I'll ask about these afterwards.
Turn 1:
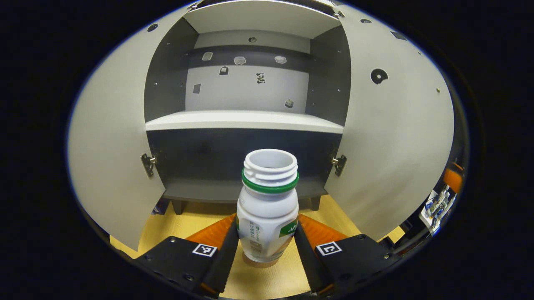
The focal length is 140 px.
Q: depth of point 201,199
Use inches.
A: It's about 10.5in away.
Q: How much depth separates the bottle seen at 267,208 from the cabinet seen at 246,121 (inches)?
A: Around 6.1in deeper.
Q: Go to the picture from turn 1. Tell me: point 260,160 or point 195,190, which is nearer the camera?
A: Point 260,160 sits closer.
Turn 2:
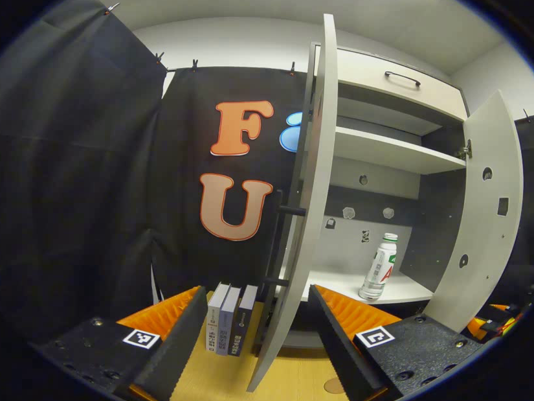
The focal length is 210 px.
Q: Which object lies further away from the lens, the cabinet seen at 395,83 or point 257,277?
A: Point 257,277, it's more distant.
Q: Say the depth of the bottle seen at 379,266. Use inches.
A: About 17.0in.
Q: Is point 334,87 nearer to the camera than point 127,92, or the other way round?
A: The nearer one is point 334,87.
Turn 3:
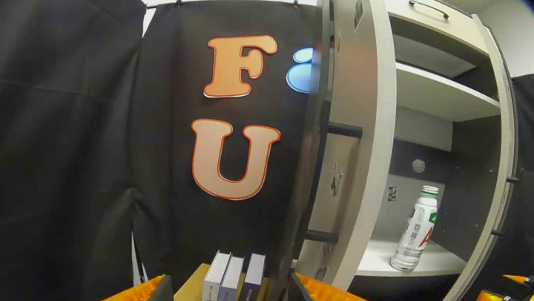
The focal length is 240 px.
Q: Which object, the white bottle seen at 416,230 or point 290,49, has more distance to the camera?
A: It would be point 290,49.
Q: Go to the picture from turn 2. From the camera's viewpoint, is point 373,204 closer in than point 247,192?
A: yes
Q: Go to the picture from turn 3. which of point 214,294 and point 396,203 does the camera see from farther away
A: point 396,203
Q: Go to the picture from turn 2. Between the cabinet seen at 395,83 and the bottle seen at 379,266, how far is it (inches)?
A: Around 22.1in.
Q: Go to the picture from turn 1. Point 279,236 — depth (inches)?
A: Depth: 3.5in.
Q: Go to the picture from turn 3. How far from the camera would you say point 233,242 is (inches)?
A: I'd estimate 32.8in.
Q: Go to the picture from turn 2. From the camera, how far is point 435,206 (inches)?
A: 21.6in, roughly.
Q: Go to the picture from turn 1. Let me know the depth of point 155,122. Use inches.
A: It's 8.4in away.
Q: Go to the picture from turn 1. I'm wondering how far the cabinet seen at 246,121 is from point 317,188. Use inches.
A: 10.7in or so.
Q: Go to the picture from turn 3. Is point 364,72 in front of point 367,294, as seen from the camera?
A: yes
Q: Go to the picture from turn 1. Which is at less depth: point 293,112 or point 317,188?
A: Point 317,188, by the look of it.
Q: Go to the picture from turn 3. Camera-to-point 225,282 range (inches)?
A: 15.5in from the camera.
